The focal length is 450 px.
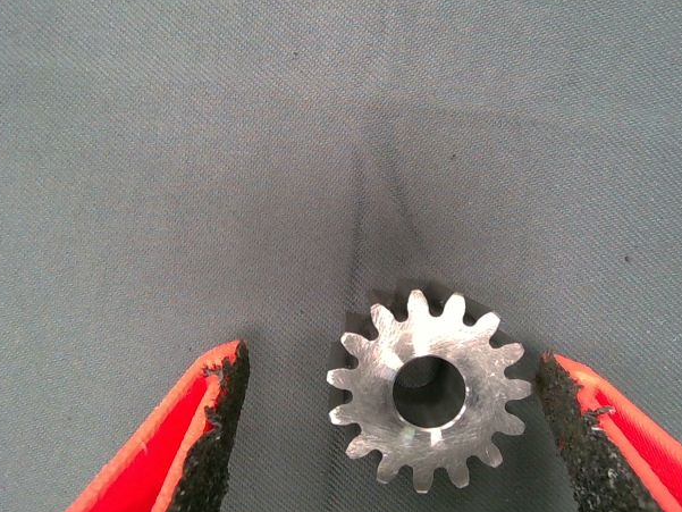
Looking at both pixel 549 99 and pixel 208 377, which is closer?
pixel 208 377

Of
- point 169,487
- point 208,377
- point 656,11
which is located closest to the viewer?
point 169,487

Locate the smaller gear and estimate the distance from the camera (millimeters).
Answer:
(427,389), 112 millimeters

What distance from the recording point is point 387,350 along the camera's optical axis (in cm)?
9.0

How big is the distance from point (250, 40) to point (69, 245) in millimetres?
71

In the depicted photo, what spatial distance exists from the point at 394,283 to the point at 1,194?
0.104m

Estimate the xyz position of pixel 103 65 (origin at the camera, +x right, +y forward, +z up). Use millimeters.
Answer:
(-61, 114, 49)

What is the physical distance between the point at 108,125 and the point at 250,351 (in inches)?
2.70

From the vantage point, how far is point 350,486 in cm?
11.8

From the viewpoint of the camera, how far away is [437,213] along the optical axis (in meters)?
0.114

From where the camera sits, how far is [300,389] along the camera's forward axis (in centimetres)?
11.7

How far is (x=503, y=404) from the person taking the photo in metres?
0.089

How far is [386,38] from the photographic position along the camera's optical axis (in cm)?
11.2

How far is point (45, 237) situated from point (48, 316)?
21mm

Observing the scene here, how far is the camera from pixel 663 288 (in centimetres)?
11.4

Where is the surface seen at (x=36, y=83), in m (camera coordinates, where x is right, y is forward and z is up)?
(-0.078, 0.114, 0.044)

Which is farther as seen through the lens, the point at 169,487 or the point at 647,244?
the point at 647,244

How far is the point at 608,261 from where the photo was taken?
113 mm
